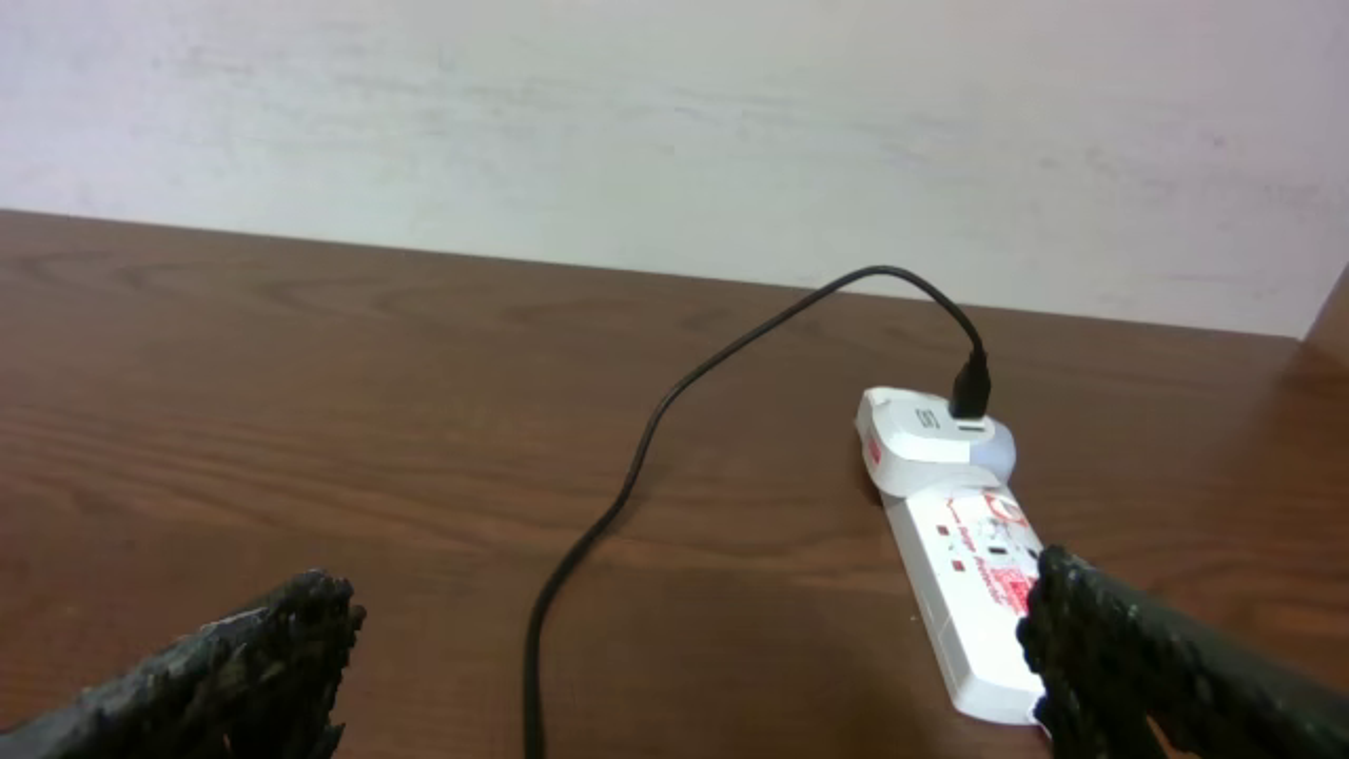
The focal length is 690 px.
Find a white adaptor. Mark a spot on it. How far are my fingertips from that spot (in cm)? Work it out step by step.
Where the fingertips would meet: at (666, 627), depth ≈ 9.5 cm
White adaptor: at (939, 456), depth ≈ 33.0 cm
Ahead = object depth - fingertip depth = 33.0 - 9.5 = 23.5 cm
Right of the fingertips ≈ 13.1 cm
Down from the fingertips ≈ 0.4 cm
Distance = √(ahead² + right² + down²) = √(23.5² + 13.1² + 0.4²) = 26.9 cm
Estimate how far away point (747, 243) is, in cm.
60.4
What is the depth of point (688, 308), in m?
0.557
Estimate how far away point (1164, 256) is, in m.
0.592
